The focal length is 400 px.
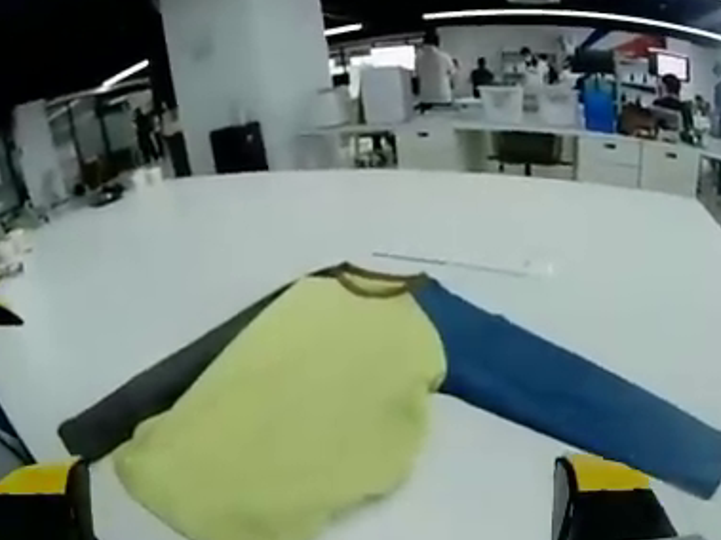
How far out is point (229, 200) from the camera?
115.3cm

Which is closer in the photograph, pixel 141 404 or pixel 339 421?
pixel 339 421

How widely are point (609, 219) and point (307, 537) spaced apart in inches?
31.93

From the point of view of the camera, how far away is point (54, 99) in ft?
14.48

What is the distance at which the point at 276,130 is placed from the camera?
2931 mm

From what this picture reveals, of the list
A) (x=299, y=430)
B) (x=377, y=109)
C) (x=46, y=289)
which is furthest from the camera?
(x=377, y=109)

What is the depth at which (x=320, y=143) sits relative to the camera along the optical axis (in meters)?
3.29

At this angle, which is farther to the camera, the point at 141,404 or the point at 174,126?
the point at 174,126

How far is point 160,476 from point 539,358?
391 millimetres

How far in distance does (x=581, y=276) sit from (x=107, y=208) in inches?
64.85

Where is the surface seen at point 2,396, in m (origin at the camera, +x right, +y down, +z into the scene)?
(-0.508, 0.178, 0.386)

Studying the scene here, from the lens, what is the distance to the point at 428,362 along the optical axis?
1.325ft

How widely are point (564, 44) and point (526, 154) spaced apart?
3914 mm

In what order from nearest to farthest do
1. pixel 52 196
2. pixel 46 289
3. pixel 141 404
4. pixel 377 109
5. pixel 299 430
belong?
pixel 299 430 < pixel 141 404 < pixel 46 289 < pixel 377 109 < pixel 52 196

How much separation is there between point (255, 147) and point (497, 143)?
1929 millimetres

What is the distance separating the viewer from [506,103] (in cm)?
218.9

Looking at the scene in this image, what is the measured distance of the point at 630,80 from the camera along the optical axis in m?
4.06

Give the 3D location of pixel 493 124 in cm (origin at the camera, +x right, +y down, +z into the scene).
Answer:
(81.3, -87.5, 223.1)

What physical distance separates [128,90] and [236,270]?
6.04 meters

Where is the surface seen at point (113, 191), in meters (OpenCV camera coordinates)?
(-1.116, -0.377, 1.569)

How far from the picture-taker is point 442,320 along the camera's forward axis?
0.48 m

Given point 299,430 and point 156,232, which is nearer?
point 299,430

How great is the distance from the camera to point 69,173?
484.7cm
